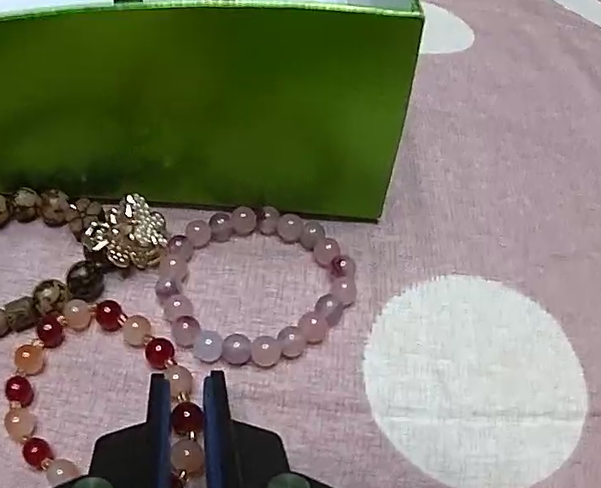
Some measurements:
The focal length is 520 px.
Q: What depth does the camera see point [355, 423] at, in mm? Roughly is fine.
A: 128
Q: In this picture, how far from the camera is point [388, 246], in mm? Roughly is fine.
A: 165
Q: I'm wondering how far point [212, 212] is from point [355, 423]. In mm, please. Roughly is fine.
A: 82
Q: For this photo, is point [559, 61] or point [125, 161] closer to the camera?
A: point [125, 161]
